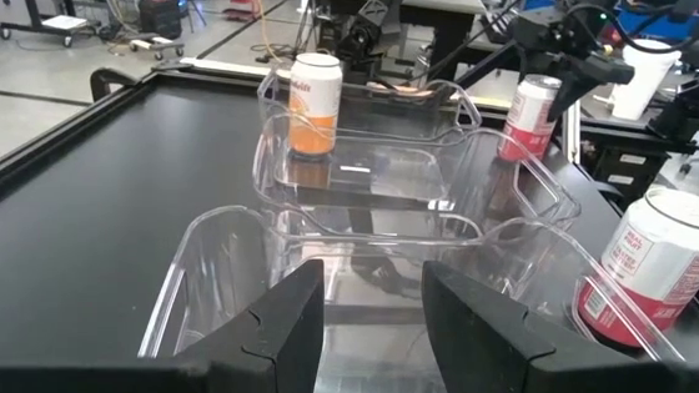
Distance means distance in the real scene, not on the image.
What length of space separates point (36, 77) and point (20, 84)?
0.195m

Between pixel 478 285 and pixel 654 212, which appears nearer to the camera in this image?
pixel 478 285

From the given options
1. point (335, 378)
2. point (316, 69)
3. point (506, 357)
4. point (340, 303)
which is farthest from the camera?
point (316, 69)

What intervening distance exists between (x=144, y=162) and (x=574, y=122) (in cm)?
66.8

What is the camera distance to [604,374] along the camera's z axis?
44mm

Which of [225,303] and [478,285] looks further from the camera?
[225,303]

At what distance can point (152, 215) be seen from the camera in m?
0.426

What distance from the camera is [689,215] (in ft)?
0.945

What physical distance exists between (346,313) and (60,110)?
337.3cm

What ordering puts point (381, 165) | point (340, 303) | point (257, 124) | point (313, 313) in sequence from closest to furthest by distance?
point (313, 313) → point (340, 303) → point (381, 165) → point (257, 124)

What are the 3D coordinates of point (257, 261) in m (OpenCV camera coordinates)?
(-0.082, 0.058, 0.359)

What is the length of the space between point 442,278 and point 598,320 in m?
0.325

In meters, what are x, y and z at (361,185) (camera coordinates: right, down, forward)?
(0.015, -0.014, 0.531)

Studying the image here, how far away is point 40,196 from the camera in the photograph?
0.431m

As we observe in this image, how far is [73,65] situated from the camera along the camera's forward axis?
3696 mm

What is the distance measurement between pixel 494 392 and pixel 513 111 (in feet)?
2.003

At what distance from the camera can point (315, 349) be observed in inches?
3.74

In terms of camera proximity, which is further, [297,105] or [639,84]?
[639,84]

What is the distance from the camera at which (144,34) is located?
14.792ft

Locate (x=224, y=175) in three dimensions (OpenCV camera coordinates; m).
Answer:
(-0.160, -0.027, 0.512)

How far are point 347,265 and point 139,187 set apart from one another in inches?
10.49

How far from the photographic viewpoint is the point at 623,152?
2.615 feet

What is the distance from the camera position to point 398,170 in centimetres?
57.7
